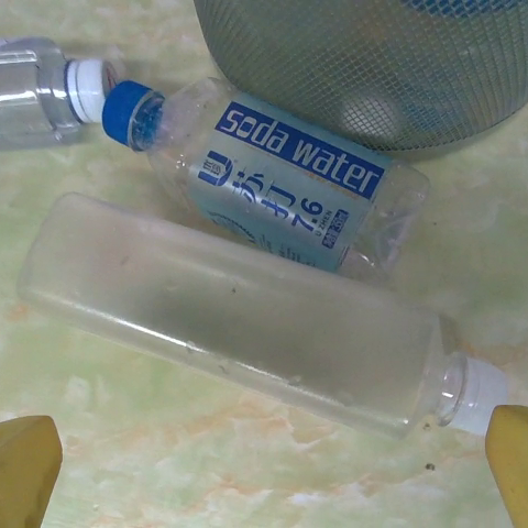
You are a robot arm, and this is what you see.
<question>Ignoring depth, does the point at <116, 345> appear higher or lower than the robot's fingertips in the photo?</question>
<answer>higher</answer>
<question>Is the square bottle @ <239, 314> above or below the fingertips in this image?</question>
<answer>above</answer>
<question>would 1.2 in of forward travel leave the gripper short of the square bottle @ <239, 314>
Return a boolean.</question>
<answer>true</answer>
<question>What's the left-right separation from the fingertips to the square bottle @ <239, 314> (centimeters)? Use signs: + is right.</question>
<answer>-1.1</answer>
